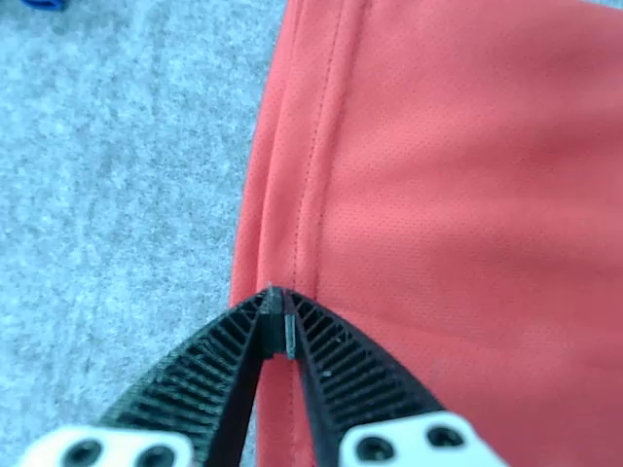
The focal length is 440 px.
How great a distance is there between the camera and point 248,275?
0.432 ft

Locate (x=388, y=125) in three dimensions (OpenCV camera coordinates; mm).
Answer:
(26, -31, 131)

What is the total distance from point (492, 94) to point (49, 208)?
142 millimetres

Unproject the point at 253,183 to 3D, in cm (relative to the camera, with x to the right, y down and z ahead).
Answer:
(-1.4, -1.4, 13.3)

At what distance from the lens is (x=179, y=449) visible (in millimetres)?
71

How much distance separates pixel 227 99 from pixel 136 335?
0.082 metres

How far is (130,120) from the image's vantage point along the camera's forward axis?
14.4 centimetres

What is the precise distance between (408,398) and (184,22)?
0.420 feet

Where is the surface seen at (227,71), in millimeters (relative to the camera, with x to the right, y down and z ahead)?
(-23, -50, 143)

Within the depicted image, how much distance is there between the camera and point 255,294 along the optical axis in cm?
12.3

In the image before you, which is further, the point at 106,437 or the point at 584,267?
the point at 584,267

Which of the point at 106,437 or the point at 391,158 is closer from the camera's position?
the point at 106,437

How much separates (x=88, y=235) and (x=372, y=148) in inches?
3.75

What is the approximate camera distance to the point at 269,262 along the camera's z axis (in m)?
0.129

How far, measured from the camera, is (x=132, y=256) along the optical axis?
144mm

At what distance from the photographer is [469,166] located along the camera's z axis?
0.127m

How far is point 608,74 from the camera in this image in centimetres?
12.6

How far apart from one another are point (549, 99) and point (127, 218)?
13.3cm

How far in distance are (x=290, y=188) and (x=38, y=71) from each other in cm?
9.3

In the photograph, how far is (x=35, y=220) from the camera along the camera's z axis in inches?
5.75

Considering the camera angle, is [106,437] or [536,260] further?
[536,260]
